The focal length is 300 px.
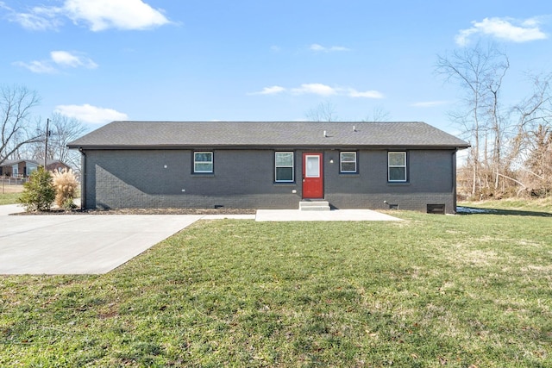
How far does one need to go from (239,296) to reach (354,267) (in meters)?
1.88

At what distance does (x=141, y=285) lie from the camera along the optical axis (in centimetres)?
361

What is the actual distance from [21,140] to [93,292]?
54755 mm

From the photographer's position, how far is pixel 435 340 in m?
2.44

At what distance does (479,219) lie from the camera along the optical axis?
10406mm

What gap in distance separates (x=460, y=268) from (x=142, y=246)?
548 cm

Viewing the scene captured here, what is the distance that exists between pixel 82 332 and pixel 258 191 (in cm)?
1020

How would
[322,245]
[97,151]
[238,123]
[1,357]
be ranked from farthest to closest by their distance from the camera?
1. [238,123]
2. [97,151]
3. [322,245]
4. [1,357]

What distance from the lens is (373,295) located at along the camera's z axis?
3.38 m

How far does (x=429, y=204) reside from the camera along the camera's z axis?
41.9 ft

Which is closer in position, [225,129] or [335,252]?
[335,252]

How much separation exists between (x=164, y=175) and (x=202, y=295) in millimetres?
10188

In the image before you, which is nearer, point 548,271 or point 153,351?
point 153,351

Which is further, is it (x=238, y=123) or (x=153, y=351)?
(x=238, y=123)

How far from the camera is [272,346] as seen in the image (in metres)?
2.32

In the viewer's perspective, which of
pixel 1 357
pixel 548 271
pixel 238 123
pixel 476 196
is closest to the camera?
pixel 1 357

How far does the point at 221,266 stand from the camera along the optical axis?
434cm

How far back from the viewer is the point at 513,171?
20.0 metres

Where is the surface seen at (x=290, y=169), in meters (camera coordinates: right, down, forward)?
(0.61, -0.63, 12.76)

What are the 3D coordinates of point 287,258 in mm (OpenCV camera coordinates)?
(187, 1208, 4789)

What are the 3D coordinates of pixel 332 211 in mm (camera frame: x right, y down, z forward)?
(2256, 1102, 11883)

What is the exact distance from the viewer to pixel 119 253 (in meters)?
5.19

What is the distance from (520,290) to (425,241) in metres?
2.63
